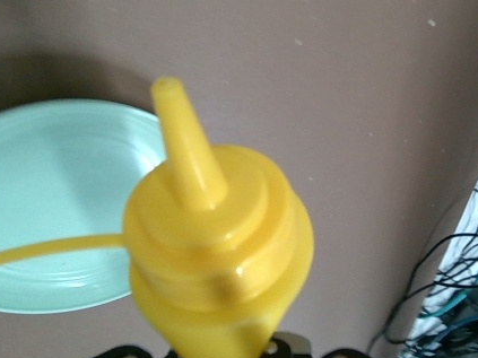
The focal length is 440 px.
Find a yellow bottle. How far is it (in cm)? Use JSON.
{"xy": [217, 229], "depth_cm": 9.0}
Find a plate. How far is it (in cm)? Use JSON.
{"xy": [49, 169], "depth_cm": 29.2}
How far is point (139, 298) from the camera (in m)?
0.10
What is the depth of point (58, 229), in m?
0.33
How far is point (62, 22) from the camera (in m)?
0.25
